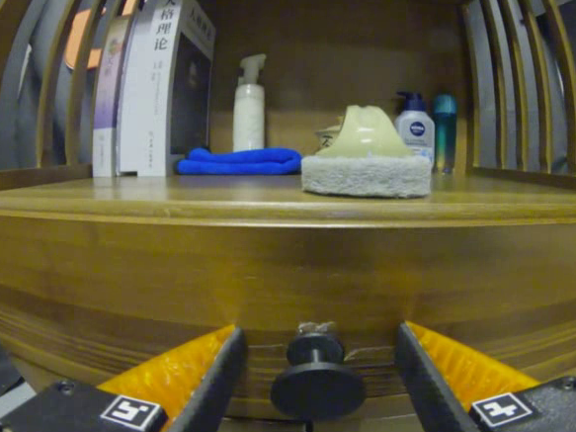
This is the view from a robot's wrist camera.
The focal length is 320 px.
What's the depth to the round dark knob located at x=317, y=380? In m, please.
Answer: 0.104 meters from the camera.
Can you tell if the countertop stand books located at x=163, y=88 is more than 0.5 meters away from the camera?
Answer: No.
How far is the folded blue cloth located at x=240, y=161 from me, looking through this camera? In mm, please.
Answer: It's about 338 millimeters away.
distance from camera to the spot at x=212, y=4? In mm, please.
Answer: Its depth is about 418 millimeters.
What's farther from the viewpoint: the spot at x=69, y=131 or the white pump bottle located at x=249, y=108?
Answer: The farther one is the white pump bottle located at x=249, y=108.
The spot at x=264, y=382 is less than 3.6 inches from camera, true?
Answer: No.
